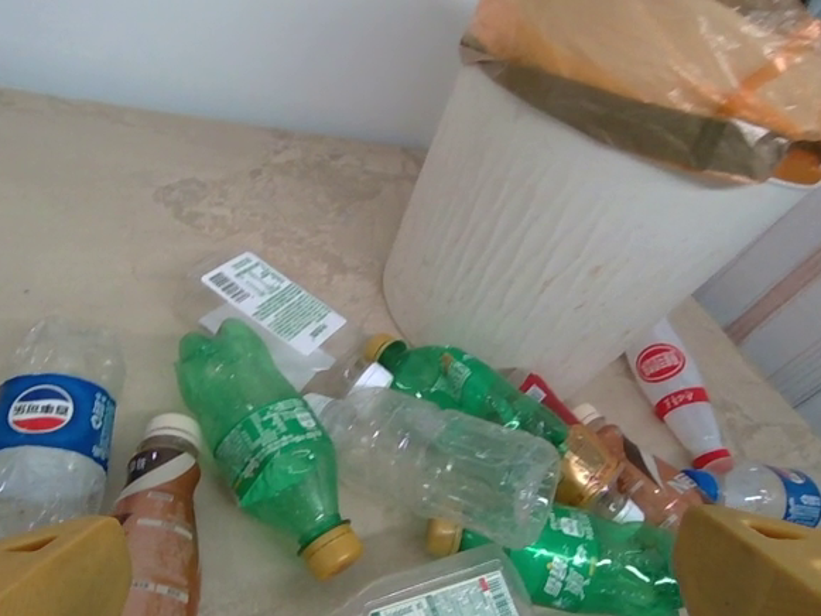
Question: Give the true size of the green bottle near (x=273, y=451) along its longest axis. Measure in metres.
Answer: 0.155 m.

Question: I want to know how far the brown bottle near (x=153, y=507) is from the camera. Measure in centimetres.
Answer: 25.4 cm.

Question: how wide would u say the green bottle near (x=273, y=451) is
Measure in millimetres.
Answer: 59 mm.

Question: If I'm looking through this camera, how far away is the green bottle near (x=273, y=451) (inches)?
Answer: 11.2 in.

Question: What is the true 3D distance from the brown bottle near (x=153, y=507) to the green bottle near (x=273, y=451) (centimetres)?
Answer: 6.2 cm.

